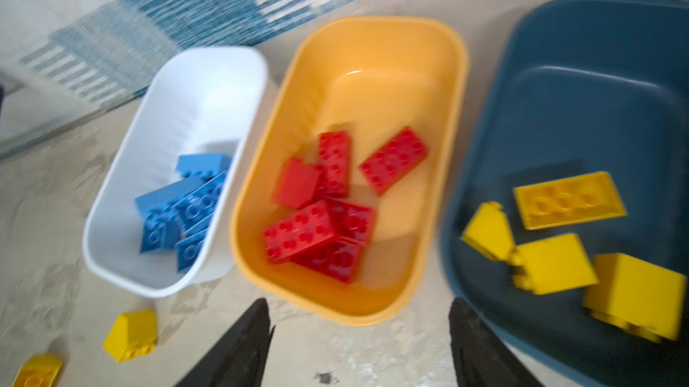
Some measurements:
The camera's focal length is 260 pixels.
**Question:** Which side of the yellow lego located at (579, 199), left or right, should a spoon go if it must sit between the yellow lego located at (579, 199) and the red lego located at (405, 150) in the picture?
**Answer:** left

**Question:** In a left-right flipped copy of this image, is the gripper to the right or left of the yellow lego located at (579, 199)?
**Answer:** right

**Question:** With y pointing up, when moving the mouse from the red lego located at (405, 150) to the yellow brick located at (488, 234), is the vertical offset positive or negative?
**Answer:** negative

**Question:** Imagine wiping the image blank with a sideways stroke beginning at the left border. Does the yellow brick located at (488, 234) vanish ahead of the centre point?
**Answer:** no

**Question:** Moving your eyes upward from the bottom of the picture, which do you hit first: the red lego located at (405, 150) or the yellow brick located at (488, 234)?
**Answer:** the yellow brick

